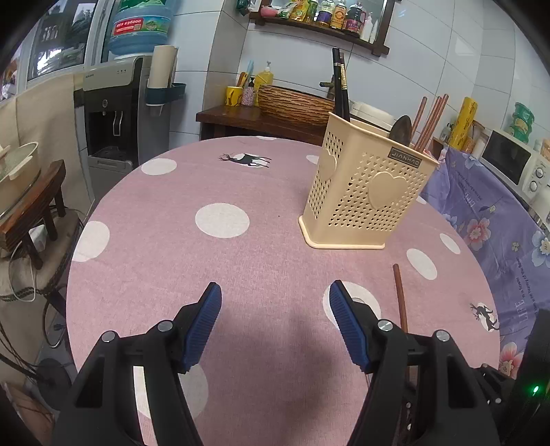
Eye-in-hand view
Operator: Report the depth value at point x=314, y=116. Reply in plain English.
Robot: Measured from the camera, point x=314, y=116 is 73.2 cm away.
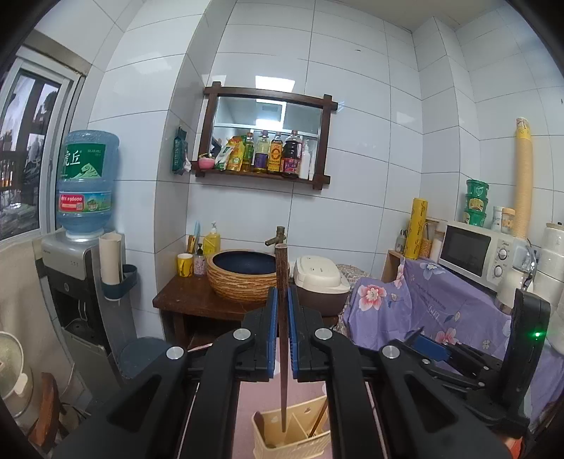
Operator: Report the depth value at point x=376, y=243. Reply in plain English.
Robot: Measured from the camera, point x=376, y=243 is 131.2 cm away.
